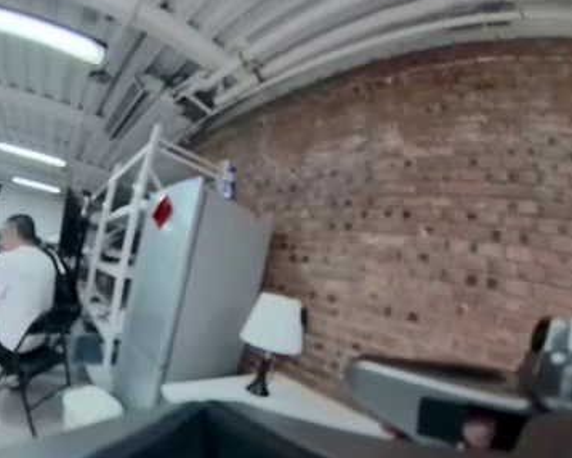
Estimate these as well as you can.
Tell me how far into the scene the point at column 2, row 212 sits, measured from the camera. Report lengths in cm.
Around 284.6 centimeters

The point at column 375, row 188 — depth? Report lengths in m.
Around 1.184 meters

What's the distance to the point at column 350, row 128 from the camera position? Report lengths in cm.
Around 135.9 centimeters

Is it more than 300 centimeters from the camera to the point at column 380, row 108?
No

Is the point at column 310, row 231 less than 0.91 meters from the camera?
No

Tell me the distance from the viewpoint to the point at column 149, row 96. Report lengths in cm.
Around 187.4 centimeters

